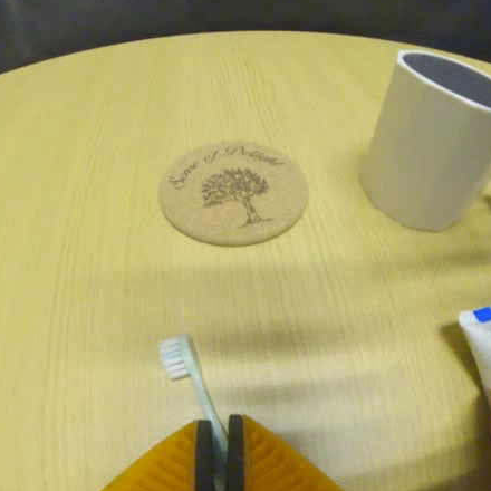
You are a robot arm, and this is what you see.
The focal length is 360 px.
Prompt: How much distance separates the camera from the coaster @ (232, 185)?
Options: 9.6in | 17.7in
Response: 9.6in

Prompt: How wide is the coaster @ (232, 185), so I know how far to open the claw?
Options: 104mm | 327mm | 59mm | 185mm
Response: 104mm

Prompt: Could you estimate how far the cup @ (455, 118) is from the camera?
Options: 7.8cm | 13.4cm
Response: 13.4cm

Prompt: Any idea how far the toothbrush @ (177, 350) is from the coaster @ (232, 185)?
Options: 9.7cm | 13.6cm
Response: 13.6cm

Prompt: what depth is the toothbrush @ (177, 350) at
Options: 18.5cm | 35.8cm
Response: 18.5cm

